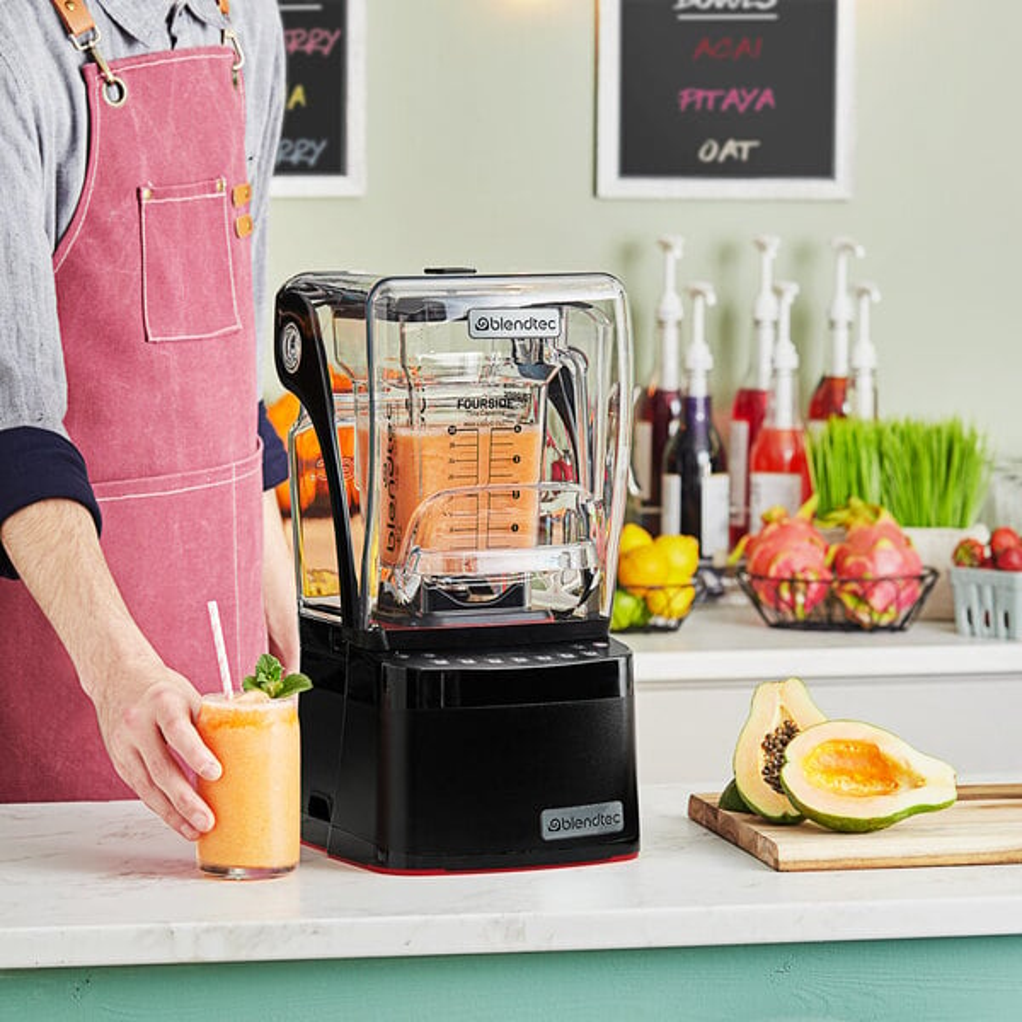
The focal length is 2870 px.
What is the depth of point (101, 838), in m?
2.17
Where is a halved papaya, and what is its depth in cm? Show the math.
Pixel: (862, 777)
Edge pixels: (782, 767), (956, 789)
Span in pixels = sqrt((956 - 782)^2 + (789 - 767)^2) = 175 px
Physical span ≈ 13.1 cm
Distance = focal length * physical span / span in pixels = 2870 * 13.1 / 175 = 214.8 cm
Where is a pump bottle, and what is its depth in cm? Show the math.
Pixel: (752, 392)
Edge pixels: (731, 542), (772, 235)
Span in pixels = sqrt((772 - 731)^2 + (542 - 235)^2) = 310 px
Physical span ≈ 39.6 cm
Distance = focal length * physical span / span in pixels = 2870 * 39.6 / 310 = 366.6 cm
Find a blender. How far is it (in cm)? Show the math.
Pixel: (464, 566)
Edge pixels: (448, 275), (474, 867)
Span in pixels = sqrt((474 - 448)^2 + (867 - 275)^2) = 593 px
Physical span ≈ 44.1 cm
Distance = focal length * physical span / span in pixels = 2870 * 44.1 / 593 = 213.4 cm
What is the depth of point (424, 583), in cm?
213.7
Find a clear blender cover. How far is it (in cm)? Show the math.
Pixel: (472, 448)
Edge pixels: (435, 625), (506, 278)
Span in pixels = sqrt((506 - 435)^2 + (625 - 278)^2) = 354 px
Physical span ≈ 26.5 cm
Distance = focal length * physical span / span in pixels = 2870 * 26.5 / 354 = 214.8 cm
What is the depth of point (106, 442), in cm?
259.3
